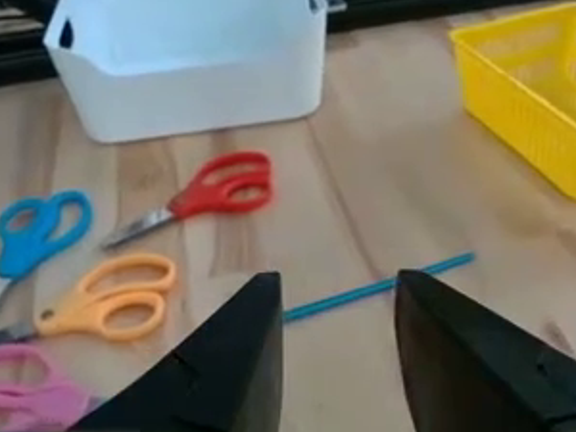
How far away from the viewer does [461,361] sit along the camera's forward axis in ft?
0.268

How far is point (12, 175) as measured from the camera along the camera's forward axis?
0.443 m

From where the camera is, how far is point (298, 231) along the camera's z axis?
1.235 ft

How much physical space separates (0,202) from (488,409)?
40.9 cm

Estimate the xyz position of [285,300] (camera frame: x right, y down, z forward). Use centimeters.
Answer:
(-0.2, 4.5, 33.6)

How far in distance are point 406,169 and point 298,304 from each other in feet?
0.434

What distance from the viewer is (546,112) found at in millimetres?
363

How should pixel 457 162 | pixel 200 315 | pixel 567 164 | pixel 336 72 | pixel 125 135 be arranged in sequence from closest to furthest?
pixel 200 315, pixel 567 164, pixel 457 162, pixel 125 135, pixel 336 72

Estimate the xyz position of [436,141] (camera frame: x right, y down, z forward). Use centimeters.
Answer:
(10.3, -5.2, 43.5)

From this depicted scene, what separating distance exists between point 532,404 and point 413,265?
0.938ft

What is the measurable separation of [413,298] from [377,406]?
0.645 feet

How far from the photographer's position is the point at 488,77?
0.410m

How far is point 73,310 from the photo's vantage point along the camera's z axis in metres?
0.333

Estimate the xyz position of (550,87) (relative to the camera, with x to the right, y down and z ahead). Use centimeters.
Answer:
(19.9, -9.8, 47.2)

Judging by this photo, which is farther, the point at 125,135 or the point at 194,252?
the point at 125,135

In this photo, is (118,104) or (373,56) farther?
(373,56)

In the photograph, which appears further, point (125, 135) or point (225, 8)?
point (225, 8)

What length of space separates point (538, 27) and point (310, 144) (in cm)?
19.2

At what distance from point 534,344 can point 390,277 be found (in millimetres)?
264

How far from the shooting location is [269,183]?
0.405 metres

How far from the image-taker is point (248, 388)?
0.069m

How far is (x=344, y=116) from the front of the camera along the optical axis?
0.468 meters

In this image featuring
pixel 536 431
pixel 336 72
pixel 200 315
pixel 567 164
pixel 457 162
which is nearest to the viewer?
pixel 536 431
